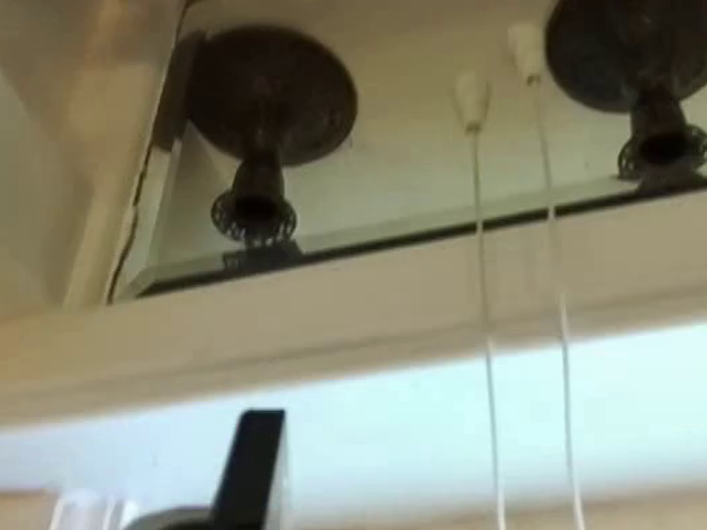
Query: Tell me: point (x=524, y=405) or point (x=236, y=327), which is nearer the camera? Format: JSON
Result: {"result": "point (x=524, y=405)"}
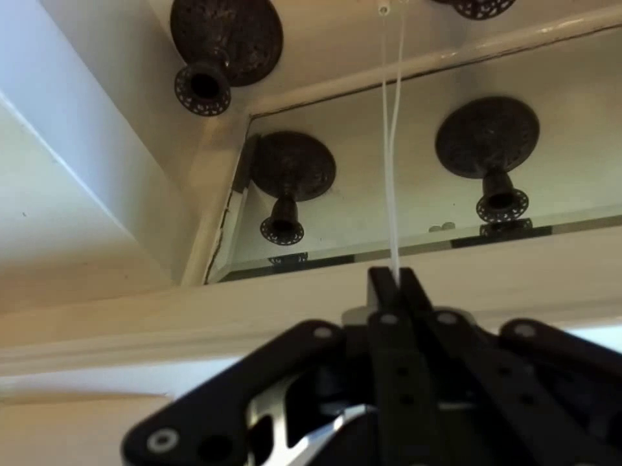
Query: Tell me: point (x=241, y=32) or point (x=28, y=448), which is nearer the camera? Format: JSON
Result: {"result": "point (x=28, y=448)"}
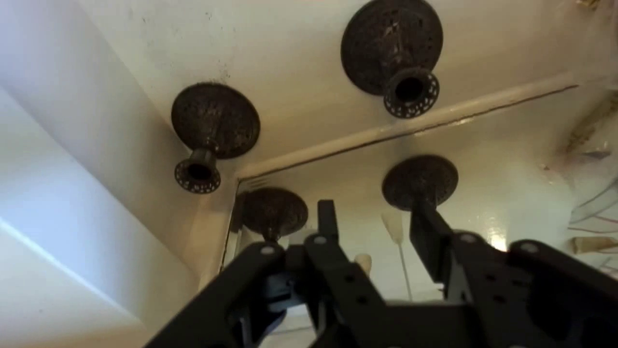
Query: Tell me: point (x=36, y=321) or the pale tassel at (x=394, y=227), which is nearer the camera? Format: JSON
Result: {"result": "point (x=36, y=321)"}
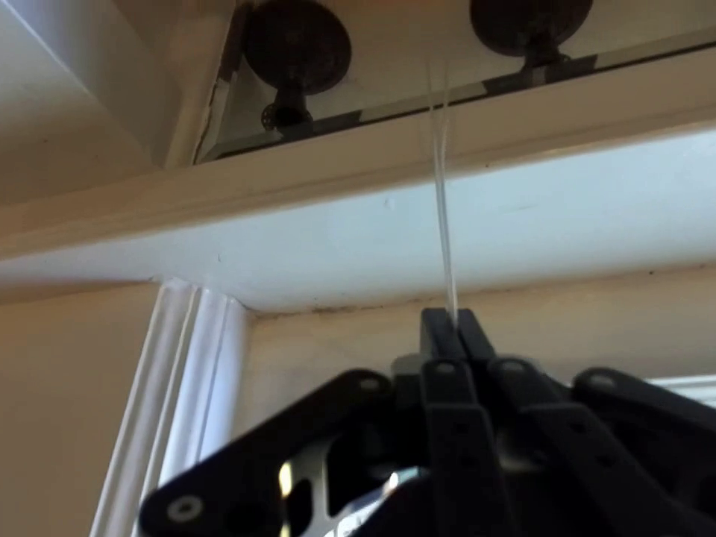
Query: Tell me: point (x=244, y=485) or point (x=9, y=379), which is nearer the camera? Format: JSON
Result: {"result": "point (x=244, y=485)"}
